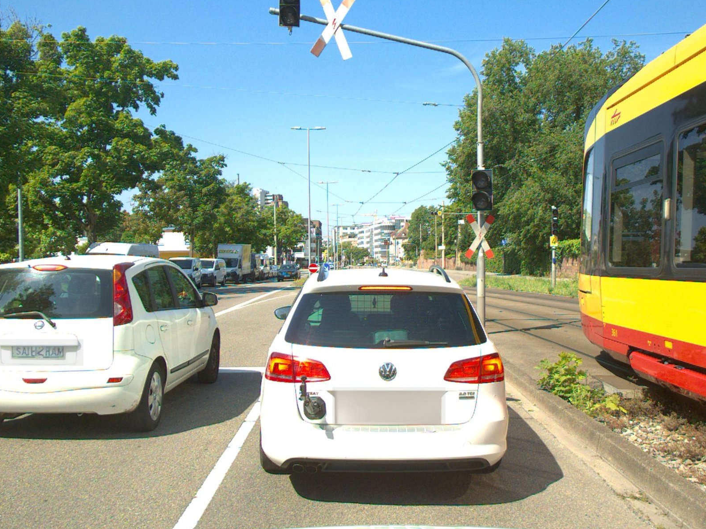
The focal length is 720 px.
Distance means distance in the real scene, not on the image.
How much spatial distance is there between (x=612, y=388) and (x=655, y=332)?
1208 millimetres

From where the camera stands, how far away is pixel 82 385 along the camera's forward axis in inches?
231

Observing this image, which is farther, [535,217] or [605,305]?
[535,217]

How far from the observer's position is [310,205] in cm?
4899

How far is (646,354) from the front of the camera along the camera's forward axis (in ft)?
23.6

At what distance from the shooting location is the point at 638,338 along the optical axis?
24.2 ft

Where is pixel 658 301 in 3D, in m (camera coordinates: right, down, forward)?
(2.94, 0.34, 6.82)

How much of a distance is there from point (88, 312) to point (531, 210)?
4791 cm

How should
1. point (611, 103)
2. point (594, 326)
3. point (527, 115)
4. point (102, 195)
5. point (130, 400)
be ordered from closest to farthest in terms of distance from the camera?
1. point (130, 400)
2. point (611, 103)
3. point (594, 326)
4. point (102, 195)
5. point (527, 115)

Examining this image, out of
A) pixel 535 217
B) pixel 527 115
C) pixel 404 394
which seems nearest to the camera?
pixel 404 394

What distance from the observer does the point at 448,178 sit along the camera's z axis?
6078 centimetres

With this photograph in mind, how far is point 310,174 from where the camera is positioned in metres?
48.9

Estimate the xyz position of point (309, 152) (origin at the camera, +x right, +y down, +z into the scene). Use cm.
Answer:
(-298, -732, 4911)

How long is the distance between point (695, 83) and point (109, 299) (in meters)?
5.30

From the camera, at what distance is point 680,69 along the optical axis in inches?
252

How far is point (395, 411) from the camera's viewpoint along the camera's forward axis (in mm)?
4560

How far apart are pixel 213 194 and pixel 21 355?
50865mm

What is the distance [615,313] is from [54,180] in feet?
108

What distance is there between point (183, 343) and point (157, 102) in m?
29.8

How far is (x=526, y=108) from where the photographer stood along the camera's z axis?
5777 centimetres

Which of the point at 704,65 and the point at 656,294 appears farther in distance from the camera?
the point at 656,294

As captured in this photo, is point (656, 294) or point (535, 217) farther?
point (535, 217)

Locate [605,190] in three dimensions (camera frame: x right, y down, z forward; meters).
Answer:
(2.98, -0.84, 8.38)
